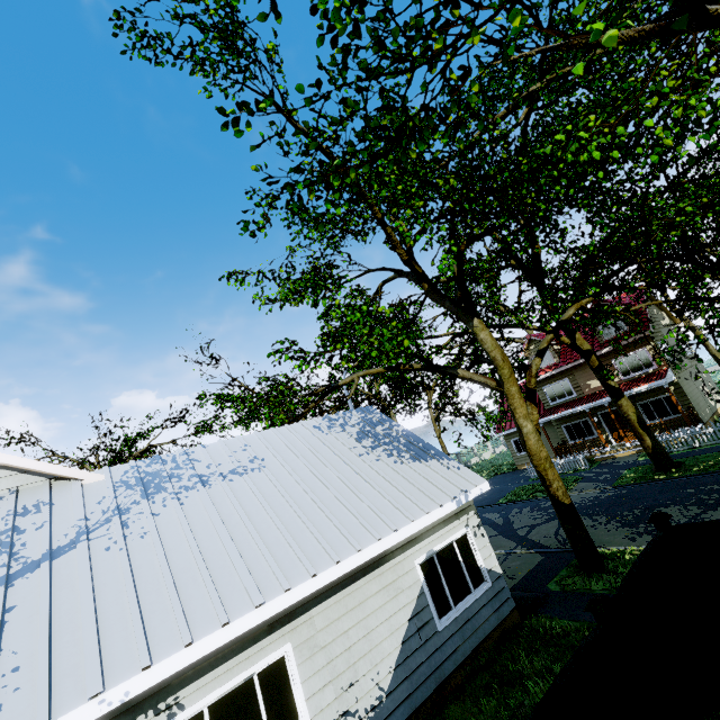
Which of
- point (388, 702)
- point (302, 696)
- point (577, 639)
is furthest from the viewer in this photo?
point (577, 639)

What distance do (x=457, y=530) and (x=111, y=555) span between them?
7184 mm

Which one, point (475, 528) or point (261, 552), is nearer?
point (261, 552)

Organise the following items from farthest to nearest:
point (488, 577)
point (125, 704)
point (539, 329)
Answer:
point (539, 329), point (488, 577), point (125, 704)

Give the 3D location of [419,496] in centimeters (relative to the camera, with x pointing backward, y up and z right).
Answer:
(-849, -322, 139)

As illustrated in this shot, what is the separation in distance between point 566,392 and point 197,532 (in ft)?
86.5

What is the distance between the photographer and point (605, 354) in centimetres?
2381

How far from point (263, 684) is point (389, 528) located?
321cm

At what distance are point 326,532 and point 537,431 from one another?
687 centimetres

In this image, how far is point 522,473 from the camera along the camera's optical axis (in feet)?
91.7

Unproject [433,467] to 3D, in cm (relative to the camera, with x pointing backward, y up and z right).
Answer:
(-963, -287, 197)

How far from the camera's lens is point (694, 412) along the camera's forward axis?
67.8 ft

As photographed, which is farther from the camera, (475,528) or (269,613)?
(475,528)

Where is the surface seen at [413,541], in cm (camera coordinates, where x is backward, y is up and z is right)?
(-805, -406, 119)

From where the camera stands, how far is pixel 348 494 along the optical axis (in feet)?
27.1

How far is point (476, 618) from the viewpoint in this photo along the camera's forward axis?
8094 mm

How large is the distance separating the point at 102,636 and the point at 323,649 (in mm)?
3383

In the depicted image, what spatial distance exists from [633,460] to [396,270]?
17209mm

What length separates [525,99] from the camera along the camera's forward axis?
33.6 ft

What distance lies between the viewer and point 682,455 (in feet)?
58.1

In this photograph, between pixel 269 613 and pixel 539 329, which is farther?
pixel 539 329

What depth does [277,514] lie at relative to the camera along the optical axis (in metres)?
7.39

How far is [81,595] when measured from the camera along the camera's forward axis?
17.5 feet
